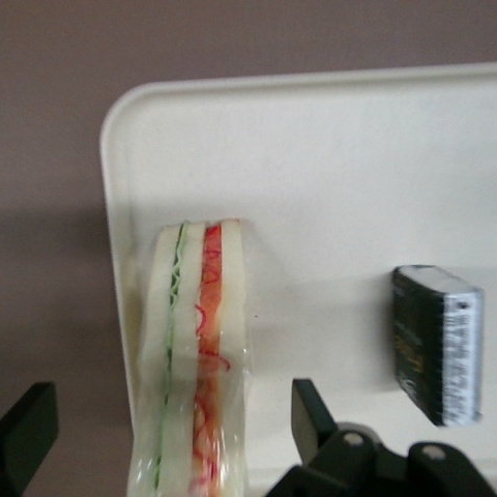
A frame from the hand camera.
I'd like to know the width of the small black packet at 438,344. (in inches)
1.9 in
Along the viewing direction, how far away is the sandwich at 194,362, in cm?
18.4 cm
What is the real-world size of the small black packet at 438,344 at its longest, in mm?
83 mm
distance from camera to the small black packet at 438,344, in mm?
195 mm
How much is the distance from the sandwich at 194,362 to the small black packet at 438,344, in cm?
11.9 cm
